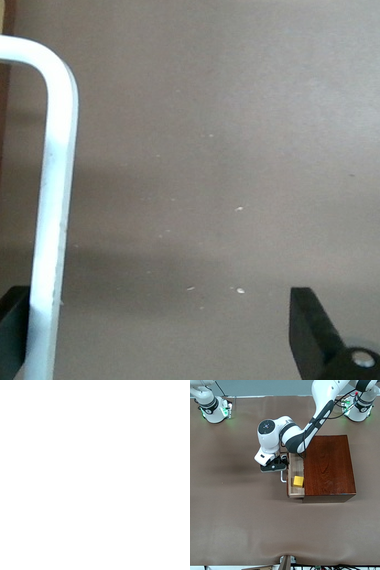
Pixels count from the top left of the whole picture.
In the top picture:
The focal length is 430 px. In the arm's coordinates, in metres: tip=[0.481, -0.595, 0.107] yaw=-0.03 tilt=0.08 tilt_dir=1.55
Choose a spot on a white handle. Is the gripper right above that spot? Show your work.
White handle: at (53, 209)
Where the gripper would land: (175, 239)
Offset right in the image ≈ -0.031 m
Offset up in the image ≈ 0.044 m
Image right, in the arm's axes = (cos(yaw), sin(yaw)) = (cos(-0.03), sin(-0.03)) = (1.000, -0.030)
Image up, in the arm's axes = (-sin(yaw), cos(yaw)) = (0.030, 1.000)
Move = offset right × image right + offset up × image up = -0.031 × (1.000, -0.030) + 0.044 × (0.030, 1.000) = (-0.030, 0.045) m
New position = tip + move = (0.481, -0.595) + (-0.030, 0.045) = (0.451, -0.550) m
Distance to move = √((-0.030)² + 0.045²) = 0.054 m
Lined up (within 0.02 m)? 0.054 ≥ 0.02, so no
